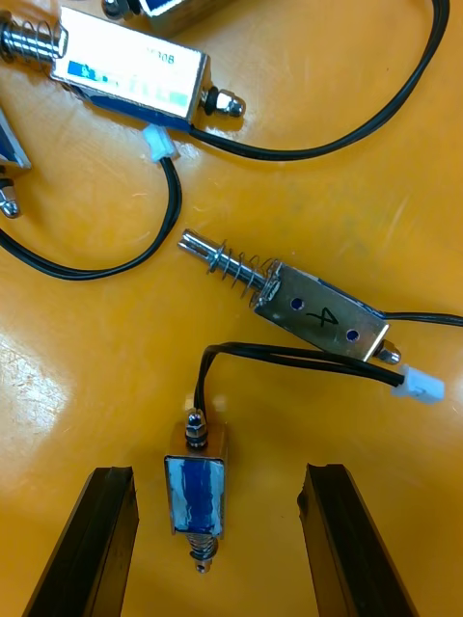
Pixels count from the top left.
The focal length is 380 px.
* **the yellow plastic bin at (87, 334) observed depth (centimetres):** 10.5
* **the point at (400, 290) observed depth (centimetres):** 10.0
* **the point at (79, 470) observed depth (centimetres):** 11.7
